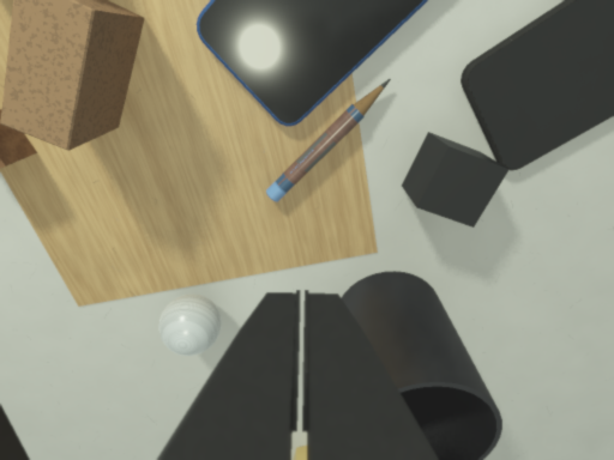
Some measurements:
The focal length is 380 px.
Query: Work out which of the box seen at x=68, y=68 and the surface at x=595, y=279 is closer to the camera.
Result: box seen at x=68, y=68
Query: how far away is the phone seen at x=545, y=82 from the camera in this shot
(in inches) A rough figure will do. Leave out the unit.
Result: 9
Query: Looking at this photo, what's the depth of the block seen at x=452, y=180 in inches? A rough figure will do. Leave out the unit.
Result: 8
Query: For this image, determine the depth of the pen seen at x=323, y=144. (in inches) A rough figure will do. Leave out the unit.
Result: 9
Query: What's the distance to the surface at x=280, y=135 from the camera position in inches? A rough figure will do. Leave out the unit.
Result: 9
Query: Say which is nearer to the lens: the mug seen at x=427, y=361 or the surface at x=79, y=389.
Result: mug seen at x=427, y=361
